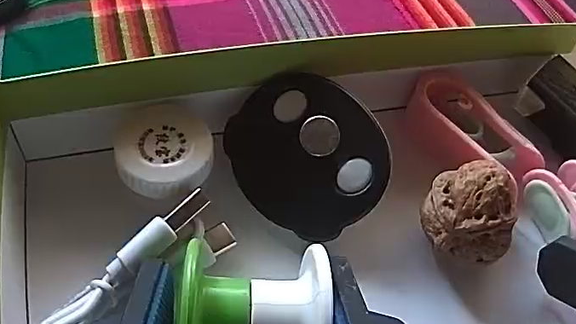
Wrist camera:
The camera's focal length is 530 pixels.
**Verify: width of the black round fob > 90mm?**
No.

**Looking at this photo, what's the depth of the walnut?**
~124mm.

